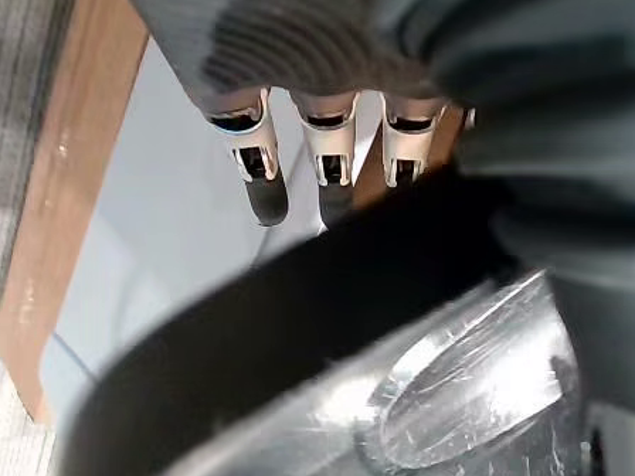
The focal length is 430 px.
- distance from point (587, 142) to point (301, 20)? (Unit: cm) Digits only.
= 4.4
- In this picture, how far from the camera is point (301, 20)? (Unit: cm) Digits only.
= 6.8
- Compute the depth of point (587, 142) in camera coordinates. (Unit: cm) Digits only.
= 4.4
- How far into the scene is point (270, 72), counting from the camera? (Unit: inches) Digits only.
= 3.3
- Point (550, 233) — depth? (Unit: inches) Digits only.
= 2.1
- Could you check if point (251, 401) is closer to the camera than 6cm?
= Nope.
